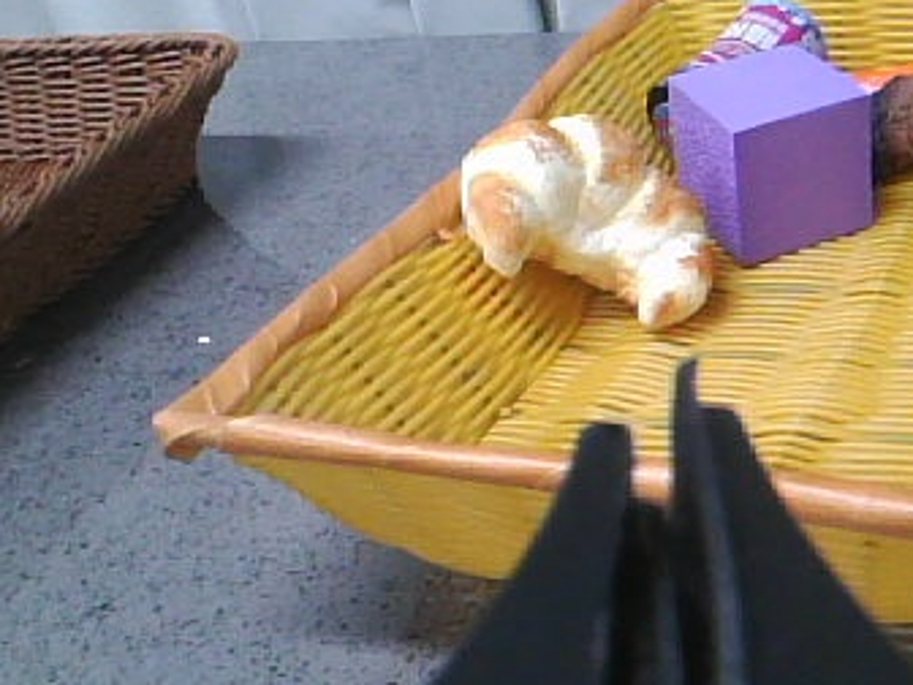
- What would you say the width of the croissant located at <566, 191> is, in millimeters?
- About 56 millimeters.
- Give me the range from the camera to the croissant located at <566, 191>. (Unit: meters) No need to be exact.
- About 0.47 meters.
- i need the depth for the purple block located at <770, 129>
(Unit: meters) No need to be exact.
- About 0.49 meters.
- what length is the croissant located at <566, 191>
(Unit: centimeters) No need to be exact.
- About 10 centimeters.
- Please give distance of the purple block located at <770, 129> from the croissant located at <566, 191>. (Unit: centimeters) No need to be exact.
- About 8 centimeters.
